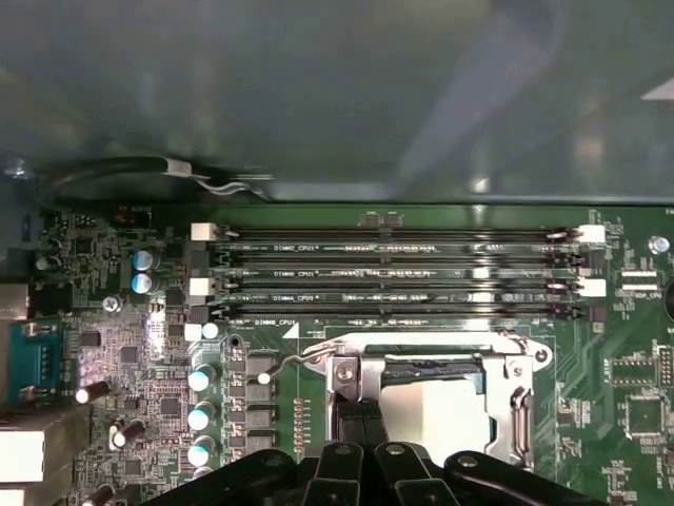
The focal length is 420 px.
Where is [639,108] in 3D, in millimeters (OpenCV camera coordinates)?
(58, -28, 78)

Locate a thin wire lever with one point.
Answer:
(292, 357)

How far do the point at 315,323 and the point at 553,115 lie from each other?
115 mm

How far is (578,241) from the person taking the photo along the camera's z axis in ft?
0.526

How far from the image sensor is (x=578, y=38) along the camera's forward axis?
57 mm

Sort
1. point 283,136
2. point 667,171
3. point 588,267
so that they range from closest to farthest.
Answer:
point 283,136, point 667,171, point 588,267

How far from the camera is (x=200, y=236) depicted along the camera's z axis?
0.153m

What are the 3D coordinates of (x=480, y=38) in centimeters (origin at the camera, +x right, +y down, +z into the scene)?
(2.0, -3.1, 5.8)

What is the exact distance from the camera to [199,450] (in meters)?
0.159

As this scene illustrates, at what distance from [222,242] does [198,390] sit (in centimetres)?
6.1

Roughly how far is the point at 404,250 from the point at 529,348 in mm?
65

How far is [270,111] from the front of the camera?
0.088 m

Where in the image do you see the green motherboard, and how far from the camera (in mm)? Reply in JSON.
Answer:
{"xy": [621, 349], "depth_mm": 174}

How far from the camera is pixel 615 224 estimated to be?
6.94 inches

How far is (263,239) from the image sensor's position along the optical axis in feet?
0.555

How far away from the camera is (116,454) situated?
167 millimetres

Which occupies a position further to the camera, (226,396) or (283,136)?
(226,396)

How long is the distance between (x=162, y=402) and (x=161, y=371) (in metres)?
0.012

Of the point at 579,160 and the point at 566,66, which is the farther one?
the point at 579,160
